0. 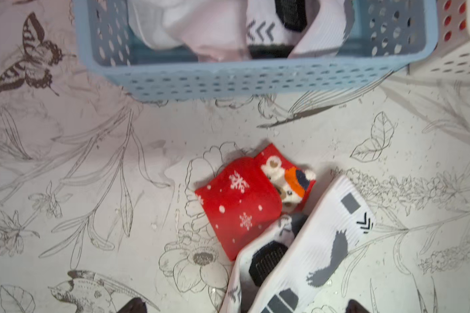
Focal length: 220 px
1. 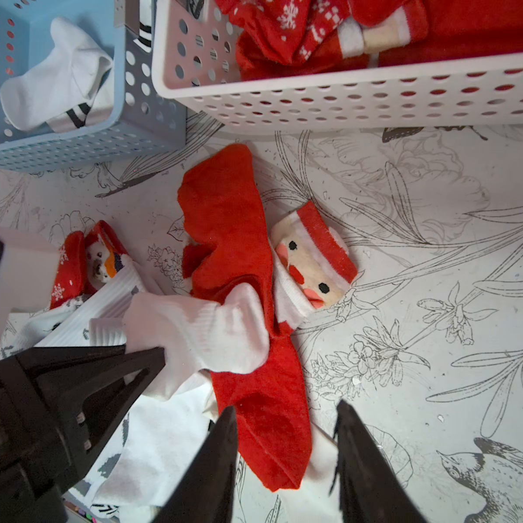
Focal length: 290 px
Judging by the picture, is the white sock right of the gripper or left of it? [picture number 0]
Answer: right
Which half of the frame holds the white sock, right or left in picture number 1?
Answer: left
